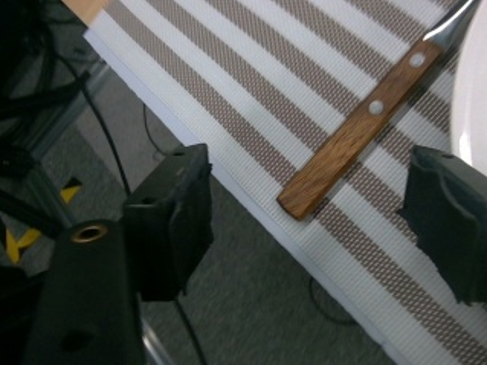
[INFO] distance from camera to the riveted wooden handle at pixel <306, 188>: 154mm
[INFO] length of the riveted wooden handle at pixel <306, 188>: 102mm
